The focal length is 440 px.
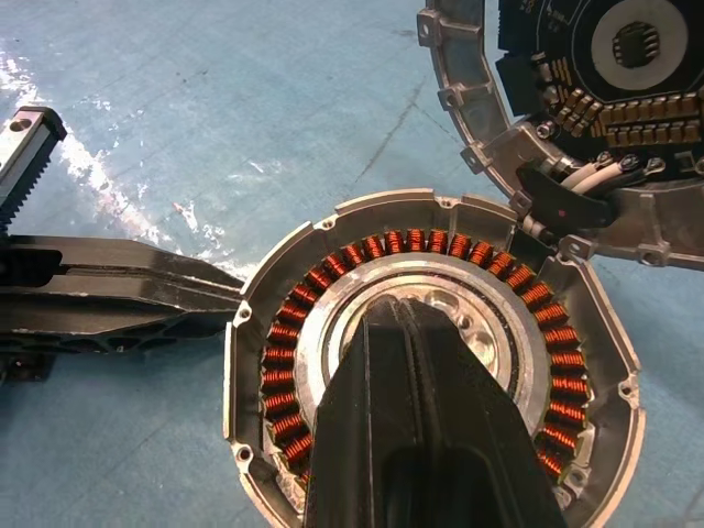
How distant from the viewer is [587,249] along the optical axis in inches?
4.18

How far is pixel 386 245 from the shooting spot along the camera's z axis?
0.130 metres

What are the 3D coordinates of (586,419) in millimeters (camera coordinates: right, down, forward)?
(56, 36, 100)

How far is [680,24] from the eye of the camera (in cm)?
7.4

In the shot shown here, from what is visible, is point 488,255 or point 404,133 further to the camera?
point 404,133

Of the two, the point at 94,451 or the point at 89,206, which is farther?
the point at 89,206

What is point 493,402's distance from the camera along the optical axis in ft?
0.210

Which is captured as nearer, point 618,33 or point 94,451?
point 618,33

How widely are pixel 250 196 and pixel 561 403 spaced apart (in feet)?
0.450

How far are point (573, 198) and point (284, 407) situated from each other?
0.085m

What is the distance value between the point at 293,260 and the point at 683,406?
0.120 meters

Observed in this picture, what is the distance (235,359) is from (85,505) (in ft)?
0.226

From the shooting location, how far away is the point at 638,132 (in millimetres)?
87

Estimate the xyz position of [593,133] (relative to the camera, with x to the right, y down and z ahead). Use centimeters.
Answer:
(5.5, -2.9, 9.6)

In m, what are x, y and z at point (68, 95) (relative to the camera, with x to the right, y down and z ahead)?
(-0.151, -0.093, 0.237)

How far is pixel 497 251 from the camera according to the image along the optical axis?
12.9 centimetres

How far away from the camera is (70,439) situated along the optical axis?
13.8 cm

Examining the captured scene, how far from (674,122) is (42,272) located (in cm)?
16.1

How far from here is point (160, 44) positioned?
0.831 feet

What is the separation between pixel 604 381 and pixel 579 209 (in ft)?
0.137

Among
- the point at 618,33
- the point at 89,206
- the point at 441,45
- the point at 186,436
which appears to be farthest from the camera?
the point at 89,206

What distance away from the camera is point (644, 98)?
8.4 centimetres

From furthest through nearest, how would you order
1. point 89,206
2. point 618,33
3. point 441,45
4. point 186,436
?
1. point 89,206
2. point 186,436
3. point 441,45
4. point 618,33
